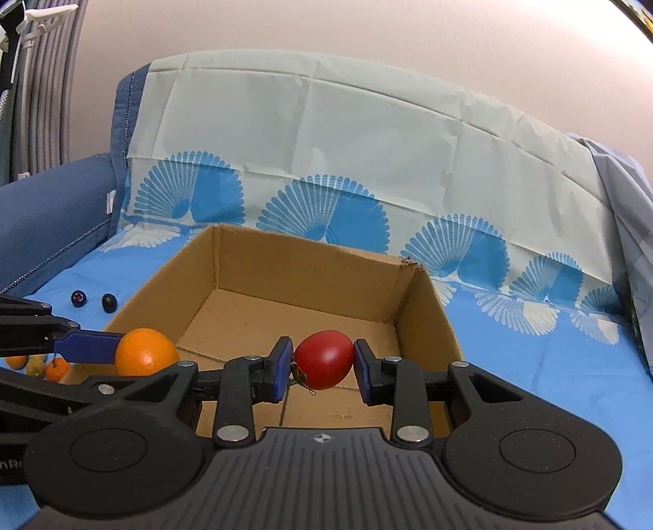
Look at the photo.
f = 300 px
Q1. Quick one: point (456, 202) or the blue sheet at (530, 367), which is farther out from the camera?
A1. Point (456, 202)

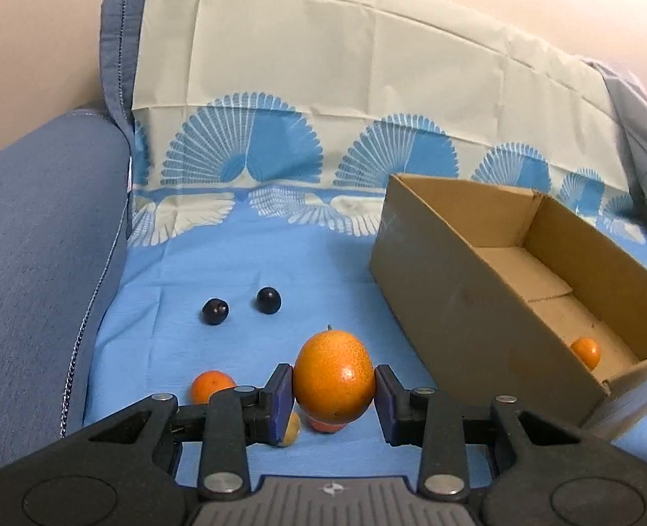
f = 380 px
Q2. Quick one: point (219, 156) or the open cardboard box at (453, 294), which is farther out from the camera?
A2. Point (219, 156)

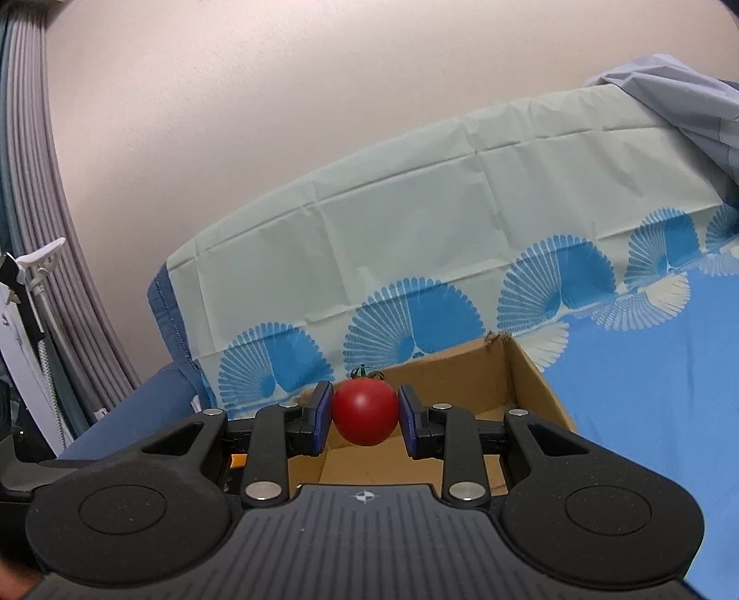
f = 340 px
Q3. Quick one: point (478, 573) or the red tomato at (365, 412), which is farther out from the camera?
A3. The red tomato at (365, 412)

